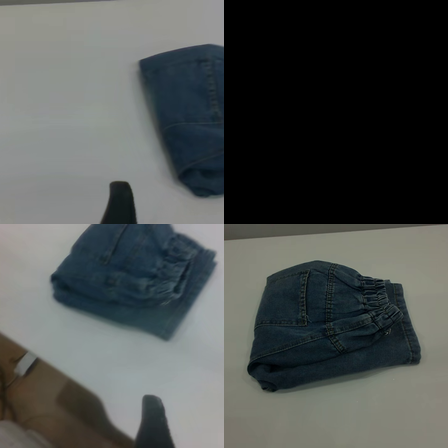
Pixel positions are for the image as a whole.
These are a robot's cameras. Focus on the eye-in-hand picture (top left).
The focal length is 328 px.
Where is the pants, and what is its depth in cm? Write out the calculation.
Position in the image: (207, 113)
Opposite edges: (194, 46), (219, 194)
Span in pixels = √((219 − 194)² + (194 − 46)²) = 150 px
Real span ≈ 25.8 cm
Depth = focal length × real span / span in pixels = 328 × 25.8 / 150 = 56.4 cm
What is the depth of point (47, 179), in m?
0.508
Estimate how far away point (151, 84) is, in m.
0.574
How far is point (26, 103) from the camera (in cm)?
58.0
